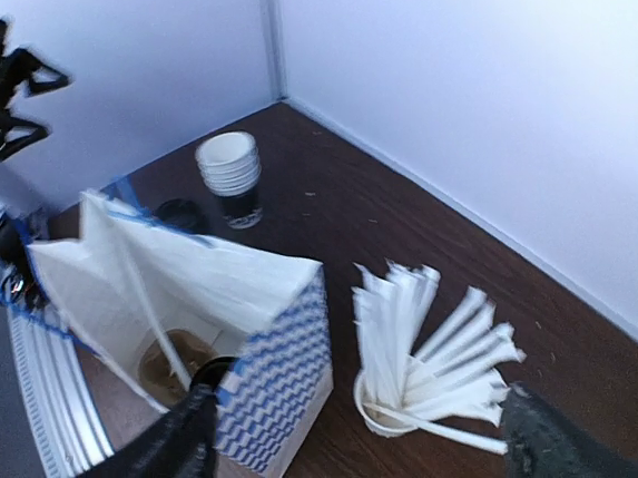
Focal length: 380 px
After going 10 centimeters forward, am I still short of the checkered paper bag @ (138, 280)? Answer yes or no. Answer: Yes.
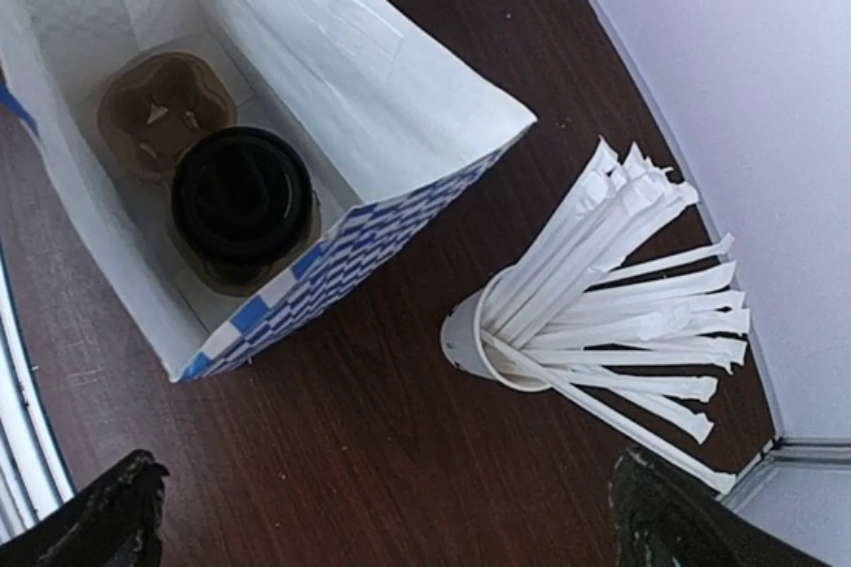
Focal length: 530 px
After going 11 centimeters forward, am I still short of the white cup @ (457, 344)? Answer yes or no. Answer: Yes.
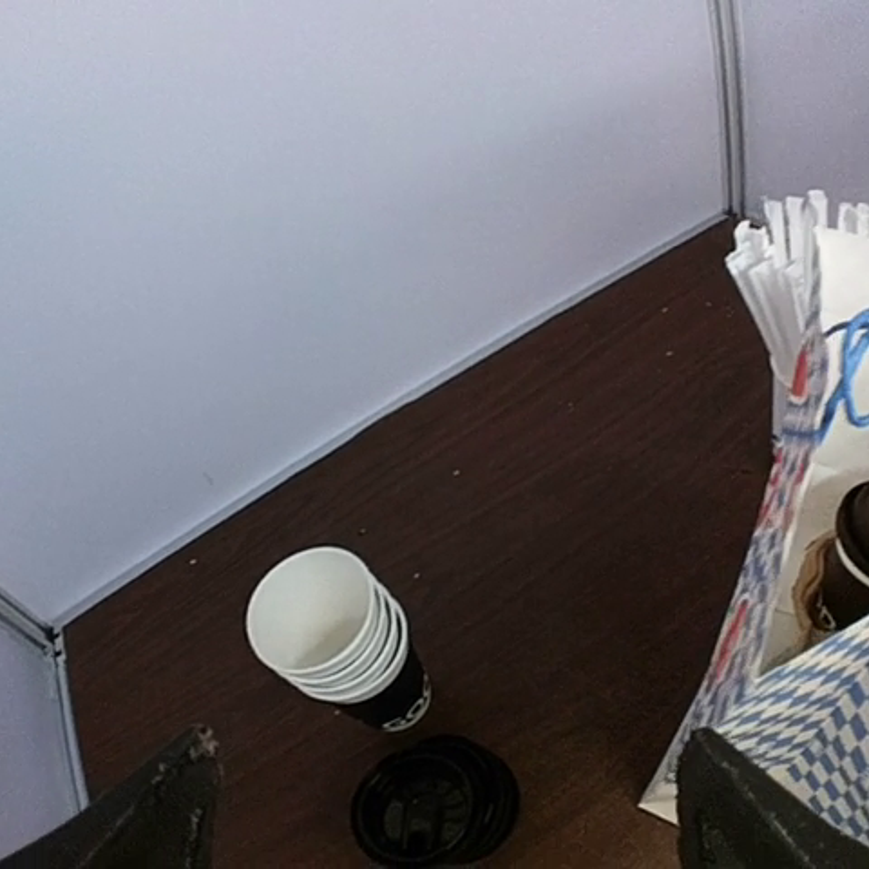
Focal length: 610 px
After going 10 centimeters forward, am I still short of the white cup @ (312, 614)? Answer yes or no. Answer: Yes.
